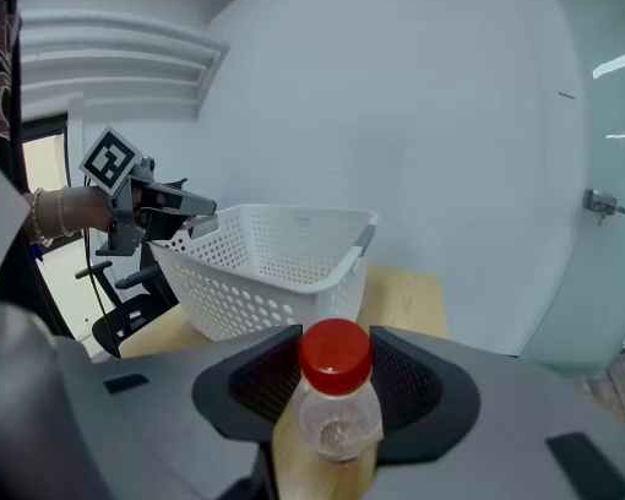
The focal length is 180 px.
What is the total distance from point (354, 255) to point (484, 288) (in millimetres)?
893

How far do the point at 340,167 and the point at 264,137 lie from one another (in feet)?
1.753

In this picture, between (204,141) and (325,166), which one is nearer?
(325,166)

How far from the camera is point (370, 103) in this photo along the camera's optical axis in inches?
24.73

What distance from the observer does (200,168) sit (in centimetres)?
147.7

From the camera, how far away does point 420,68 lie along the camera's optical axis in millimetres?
460

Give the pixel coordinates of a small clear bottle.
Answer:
(338, 407)

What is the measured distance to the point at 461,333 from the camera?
2.556 ft

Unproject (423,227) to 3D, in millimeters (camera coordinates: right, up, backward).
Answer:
(479, 93, -714)

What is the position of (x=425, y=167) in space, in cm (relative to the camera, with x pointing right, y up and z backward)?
(45.2, 33.1, -61.8)

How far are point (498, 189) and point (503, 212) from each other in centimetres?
9.9

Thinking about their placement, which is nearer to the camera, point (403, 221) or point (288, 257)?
point (288, 257)

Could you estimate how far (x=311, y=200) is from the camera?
973 millimetres

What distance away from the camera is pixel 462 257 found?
663 millimetres

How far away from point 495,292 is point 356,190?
833 mm

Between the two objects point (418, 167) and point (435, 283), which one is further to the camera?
point (418, 167)

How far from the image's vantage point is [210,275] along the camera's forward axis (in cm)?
19.8

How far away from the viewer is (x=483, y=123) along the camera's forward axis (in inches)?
16.86
